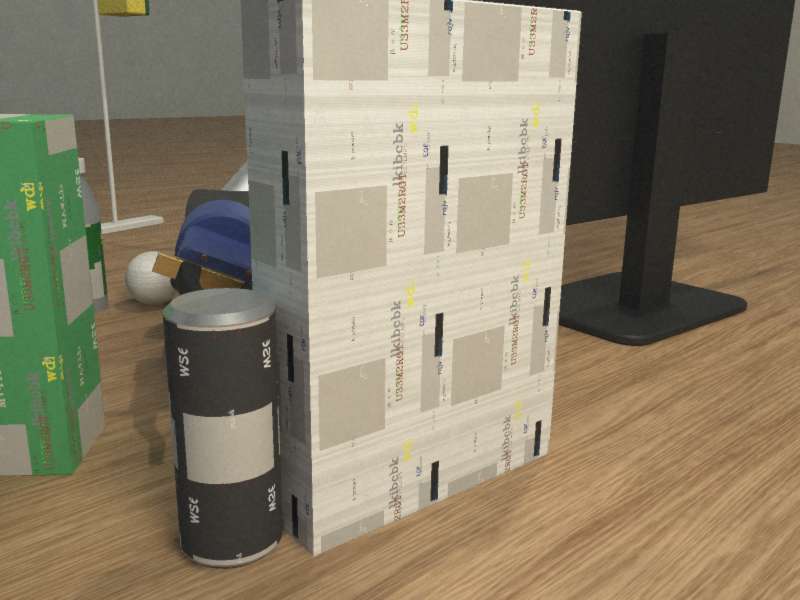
Q: Which sits further from the lens, the monitor at <652, 141> or the can at <224, 424>?
A. the can
B. the monitor
A: B. the monitor
Q: Where along the depth axis is the ball at <148, 281>, counting from the camera?
A. 49.9cm
B. 125.8cm
C. 199.7cm
D. 79.2cm
A: D. 79.2cm
Q: I'd like to know how much farther the surface at <754, 119> is than the box at <407, 244> from where the camera is.
A. 224.8cm
B. 51.6cm
C. 107.7cm
D. 24.7cm
A: B. 51.6cm
Q: Is the surface at <51, 431> at a shallower depth than the surface at <237, 282>?
A. No
B. Yes
A: B. Yes
